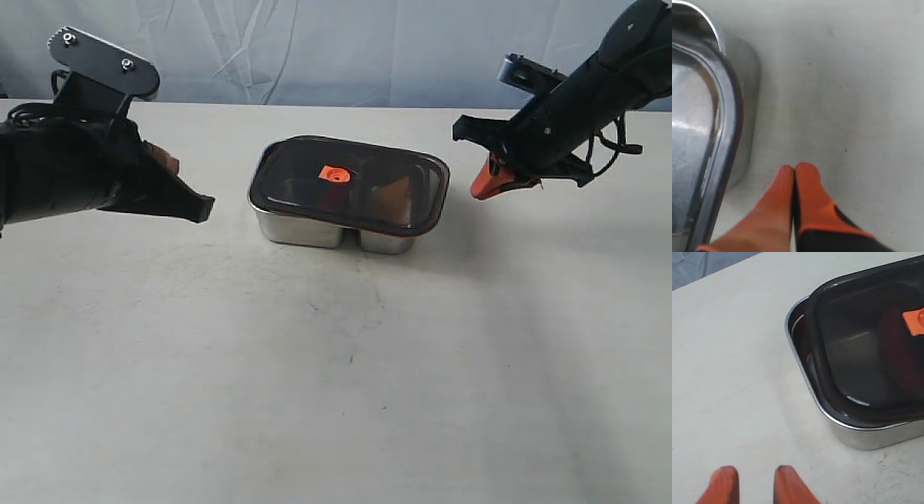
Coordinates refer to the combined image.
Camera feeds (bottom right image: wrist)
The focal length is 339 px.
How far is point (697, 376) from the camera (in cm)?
38.3
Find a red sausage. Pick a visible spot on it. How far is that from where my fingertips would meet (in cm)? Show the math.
Where the fingertips would meet: at (756, 492), depth ≈ 12.0 cm
Red sausage: at (899, 348), depth ≈ 25.2 cm
Forward = object depth − fingertip depth = 25.2 − 12.0 = 13.2 cm
Right of the fingertips ≈ 10.7 cm
Down from the fingertips ≈ -7.2 cm
Straight-line distance = √(forward² + right² + down²) = √(13.2² + 10.7² + (-7.2)²) = 18.5 cm
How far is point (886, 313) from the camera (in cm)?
27.5
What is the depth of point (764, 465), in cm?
30.8
